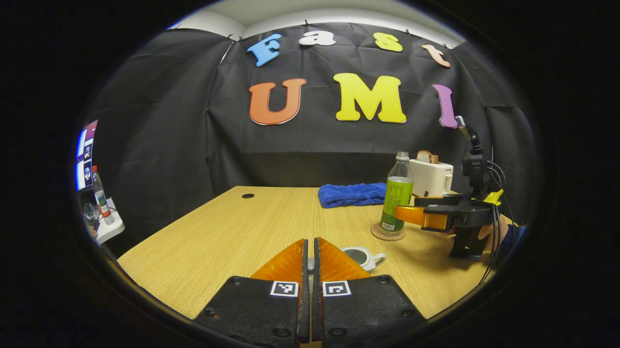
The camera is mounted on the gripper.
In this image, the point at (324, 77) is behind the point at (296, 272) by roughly 520 millimetres.
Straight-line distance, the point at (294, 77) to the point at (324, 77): 154 millimetres.
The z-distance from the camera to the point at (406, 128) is 573 millimetres.
